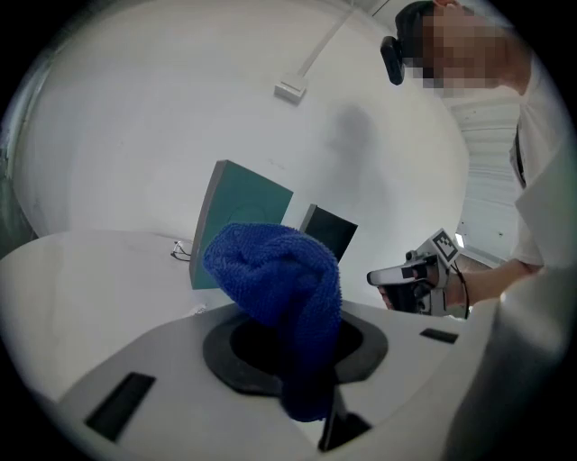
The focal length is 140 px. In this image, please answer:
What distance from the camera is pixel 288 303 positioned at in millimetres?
71

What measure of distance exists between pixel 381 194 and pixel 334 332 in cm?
61.8

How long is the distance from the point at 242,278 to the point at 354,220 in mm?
532

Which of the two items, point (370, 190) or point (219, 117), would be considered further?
point (370, 190)

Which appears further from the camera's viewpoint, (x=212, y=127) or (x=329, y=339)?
(x=212, y=127)

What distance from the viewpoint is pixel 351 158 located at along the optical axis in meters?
0.440

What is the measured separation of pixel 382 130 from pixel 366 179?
0.816ft

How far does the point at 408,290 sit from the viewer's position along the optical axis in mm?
182

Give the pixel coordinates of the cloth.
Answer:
(275, 279)

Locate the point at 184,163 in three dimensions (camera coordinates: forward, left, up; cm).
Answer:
(33.0, 31.6, 19.7)

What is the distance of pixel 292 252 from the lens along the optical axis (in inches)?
2.58

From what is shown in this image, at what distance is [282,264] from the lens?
0.066m

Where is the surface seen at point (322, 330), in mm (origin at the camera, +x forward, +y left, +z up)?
(62, -18, -56)

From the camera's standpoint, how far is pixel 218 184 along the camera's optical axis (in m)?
0.177

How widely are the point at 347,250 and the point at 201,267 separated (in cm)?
51.5

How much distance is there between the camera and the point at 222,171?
0.175 meters

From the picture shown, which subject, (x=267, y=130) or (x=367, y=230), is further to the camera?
(x=367, y=230)

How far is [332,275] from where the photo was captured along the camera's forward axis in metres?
0.063
